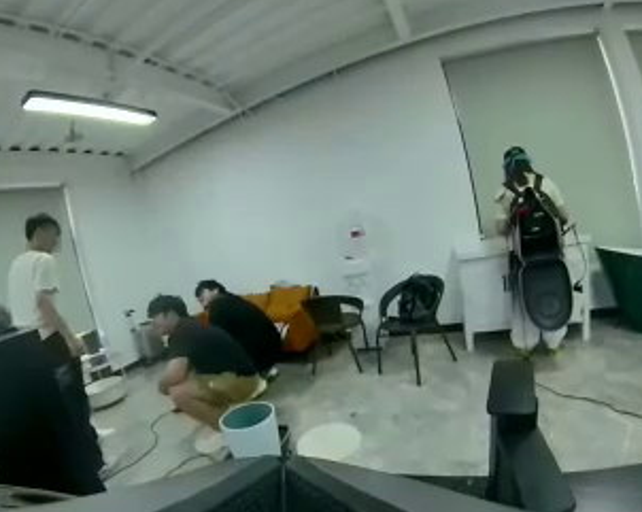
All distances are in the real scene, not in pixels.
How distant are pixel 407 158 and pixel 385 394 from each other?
2.065 meters

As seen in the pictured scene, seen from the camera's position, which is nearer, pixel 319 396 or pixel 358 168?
pixel 319 396

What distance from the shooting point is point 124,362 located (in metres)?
3.599

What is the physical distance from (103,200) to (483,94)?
175.47 inches

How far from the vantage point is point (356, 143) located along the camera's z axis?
10.024 ft

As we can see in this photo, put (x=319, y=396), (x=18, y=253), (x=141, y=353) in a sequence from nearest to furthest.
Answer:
(x=319, y=396) → (x=18, y=253) → (x=141, y=353)

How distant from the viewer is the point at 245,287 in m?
3.632

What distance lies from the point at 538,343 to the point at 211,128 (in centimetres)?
393.7

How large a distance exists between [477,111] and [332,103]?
135.6 cm

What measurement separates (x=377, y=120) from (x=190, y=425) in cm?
306.9

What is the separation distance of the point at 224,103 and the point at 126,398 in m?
3.146

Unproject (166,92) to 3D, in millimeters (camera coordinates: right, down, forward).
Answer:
(-1311, -1462, 2509)

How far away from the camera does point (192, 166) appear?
373.0 centimetres

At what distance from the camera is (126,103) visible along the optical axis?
275.8cm

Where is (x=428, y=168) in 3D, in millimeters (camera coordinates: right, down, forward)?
(977, -803, 2869)

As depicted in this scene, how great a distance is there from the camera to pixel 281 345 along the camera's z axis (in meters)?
2.520

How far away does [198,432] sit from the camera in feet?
6.244

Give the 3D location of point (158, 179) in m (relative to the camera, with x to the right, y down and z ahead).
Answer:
(-2.131, -1.056, 3.938)

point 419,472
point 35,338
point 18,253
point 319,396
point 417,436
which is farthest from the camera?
point 18,253

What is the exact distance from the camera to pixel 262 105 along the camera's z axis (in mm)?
3345

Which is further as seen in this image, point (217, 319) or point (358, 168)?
point (358, 168)

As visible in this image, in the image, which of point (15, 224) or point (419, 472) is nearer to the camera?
point (419, 472)

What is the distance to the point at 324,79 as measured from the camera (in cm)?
309.0
